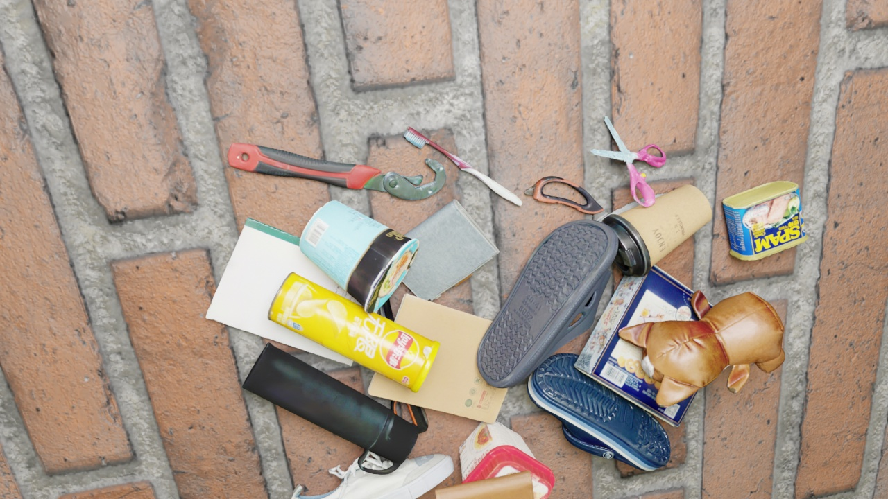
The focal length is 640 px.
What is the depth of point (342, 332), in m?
0.777
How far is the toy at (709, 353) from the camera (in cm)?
85.9
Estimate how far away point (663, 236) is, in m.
0.804
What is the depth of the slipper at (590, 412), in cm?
95.0
